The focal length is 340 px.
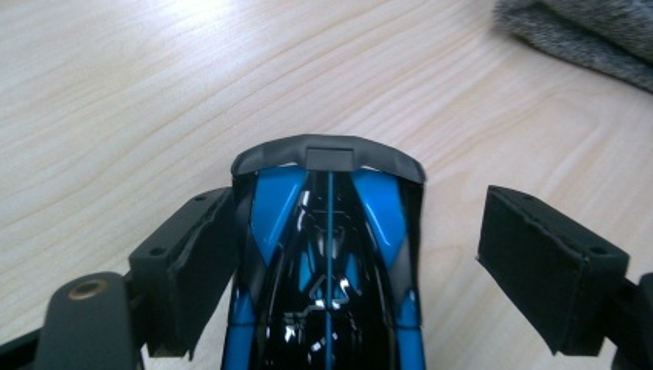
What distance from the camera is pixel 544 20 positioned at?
187mm

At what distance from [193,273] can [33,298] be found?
0.334 feet

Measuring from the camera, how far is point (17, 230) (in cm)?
13.4

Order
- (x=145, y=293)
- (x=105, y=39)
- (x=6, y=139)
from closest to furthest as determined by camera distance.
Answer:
(x=145, y=293)
(x=6, y=139)
(x=105, y=39)

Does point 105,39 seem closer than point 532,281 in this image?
No

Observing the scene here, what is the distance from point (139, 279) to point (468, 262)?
0.418 feet

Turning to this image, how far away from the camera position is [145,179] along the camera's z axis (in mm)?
148

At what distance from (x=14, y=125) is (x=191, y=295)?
151mm

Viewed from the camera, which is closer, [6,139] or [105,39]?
[6,139]

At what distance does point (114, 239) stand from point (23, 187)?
47mm

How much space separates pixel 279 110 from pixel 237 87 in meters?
0.026

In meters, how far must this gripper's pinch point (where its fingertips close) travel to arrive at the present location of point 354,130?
0.064

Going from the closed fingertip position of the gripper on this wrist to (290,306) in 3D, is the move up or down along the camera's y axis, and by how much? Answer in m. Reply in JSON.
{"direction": "down", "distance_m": 0.025}

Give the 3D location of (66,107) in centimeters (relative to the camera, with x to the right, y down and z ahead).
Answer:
(-12.5, -3.8, 15.9)

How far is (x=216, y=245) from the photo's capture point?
0.082m

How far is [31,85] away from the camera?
6.39 inches

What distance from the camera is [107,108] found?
0.161m

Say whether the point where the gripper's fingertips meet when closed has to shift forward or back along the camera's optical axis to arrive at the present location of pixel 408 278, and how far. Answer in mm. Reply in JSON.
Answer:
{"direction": "back", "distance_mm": 20}

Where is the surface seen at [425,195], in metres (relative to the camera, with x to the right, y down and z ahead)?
(0.046, 0.004, 0.156)

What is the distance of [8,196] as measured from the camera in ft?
0.457

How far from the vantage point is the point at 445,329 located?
0.133 metres

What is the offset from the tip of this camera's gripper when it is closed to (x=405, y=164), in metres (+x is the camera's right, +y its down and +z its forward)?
(0.019, -0.015, 0.009)

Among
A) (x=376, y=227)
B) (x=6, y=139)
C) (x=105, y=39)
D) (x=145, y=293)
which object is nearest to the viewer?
(x=145, y=293)

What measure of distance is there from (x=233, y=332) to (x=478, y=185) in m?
0.127

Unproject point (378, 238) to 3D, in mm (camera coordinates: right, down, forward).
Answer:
(15, 15, 96)

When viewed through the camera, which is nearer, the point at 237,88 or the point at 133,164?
the point at 133,164

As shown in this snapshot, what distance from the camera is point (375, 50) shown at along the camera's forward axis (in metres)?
0.191
